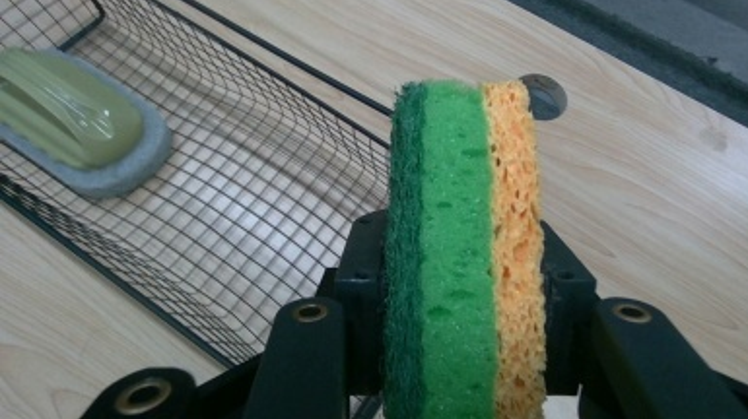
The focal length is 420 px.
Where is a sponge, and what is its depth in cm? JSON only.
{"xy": [80, 125], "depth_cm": 27.3}
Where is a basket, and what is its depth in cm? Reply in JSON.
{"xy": [218, 241], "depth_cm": 29.5}
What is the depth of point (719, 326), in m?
0.30
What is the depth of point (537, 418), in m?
0.07
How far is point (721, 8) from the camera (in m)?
1.26
